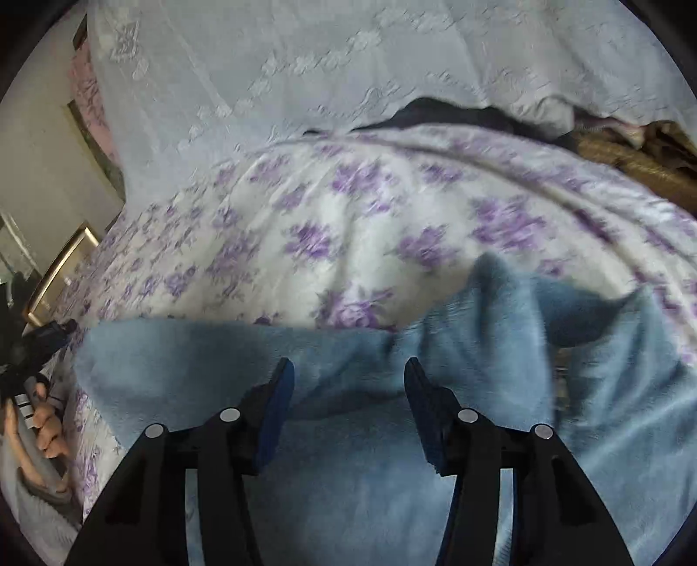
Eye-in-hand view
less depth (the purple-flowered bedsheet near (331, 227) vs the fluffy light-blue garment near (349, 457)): fluffy light-blue garment
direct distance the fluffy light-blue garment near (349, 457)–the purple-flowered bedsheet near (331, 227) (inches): 7
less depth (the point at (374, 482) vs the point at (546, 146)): point at (374, 482)
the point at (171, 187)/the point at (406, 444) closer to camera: point at (406, 444)
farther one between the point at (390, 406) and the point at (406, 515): point at (390, 406)
